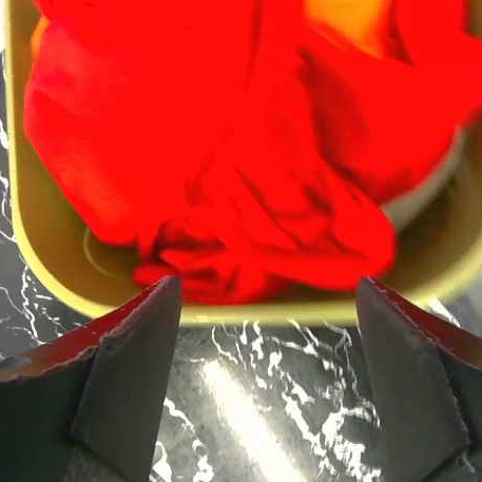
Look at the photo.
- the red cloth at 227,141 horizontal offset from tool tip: 2 centimeters left
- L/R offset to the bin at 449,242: 10 centimeters right
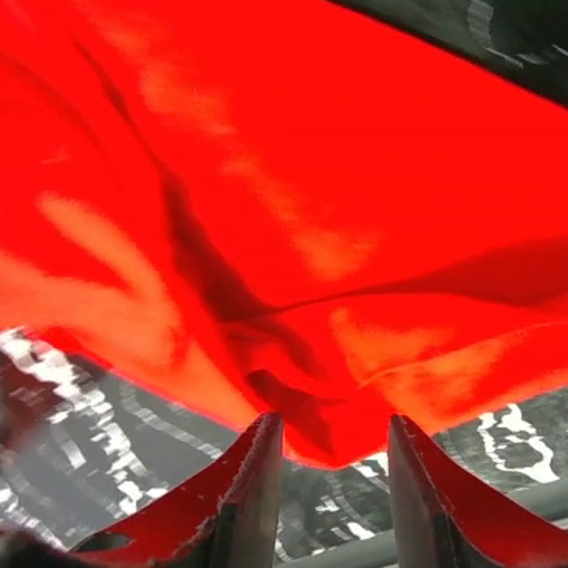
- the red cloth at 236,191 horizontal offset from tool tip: 4 centimeters left
